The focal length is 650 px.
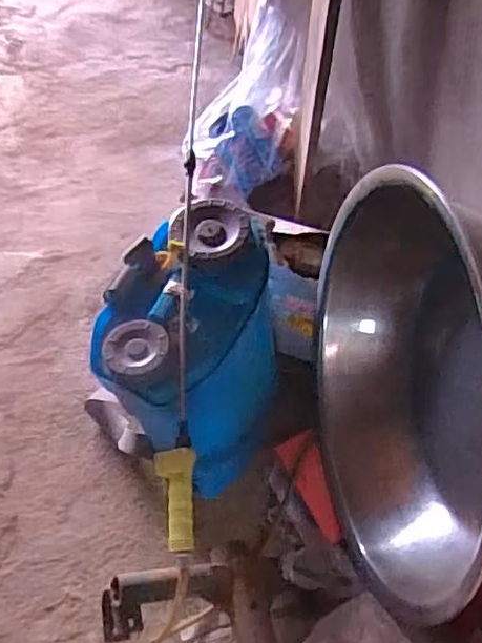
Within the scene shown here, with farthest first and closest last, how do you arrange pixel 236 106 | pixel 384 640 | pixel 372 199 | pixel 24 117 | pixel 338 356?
1. pixel 24 117
2. pixel 236 106
3. pixel 338 356
4. pixel 372 199
5. pixel 384 640

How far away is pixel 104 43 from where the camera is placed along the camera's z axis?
2.046 meters

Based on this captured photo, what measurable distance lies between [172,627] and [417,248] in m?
0.760

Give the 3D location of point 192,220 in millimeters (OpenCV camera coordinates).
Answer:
(-71, -151, 1040)

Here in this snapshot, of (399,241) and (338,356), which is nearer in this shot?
(399,241)

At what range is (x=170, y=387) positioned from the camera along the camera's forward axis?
0.911 metres

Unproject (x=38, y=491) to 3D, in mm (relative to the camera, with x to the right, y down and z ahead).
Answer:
(-397, 338, 1289)

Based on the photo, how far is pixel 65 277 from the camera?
1.587m

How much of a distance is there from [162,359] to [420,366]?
418mm

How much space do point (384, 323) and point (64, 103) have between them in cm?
129.0

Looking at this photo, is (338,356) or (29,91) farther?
(29,91)

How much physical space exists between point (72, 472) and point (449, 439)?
2.453 feet

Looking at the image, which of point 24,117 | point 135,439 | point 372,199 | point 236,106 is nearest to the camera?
point 372,199

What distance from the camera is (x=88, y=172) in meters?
1.774

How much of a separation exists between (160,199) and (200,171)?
0.688 feet

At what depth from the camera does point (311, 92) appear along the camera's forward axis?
1.471 meters

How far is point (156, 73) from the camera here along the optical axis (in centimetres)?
199.4

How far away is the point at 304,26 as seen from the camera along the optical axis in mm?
1478

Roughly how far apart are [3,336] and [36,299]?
118 mm

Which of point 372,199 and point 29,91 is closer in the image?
point 372,199

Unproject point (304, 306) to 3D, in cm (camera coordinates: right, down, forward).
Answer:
(12.5, -2.7, 127.0)

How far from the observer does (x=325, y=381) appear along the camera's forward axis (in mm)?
1141

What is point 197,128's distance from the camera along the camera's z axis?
160.6 cm
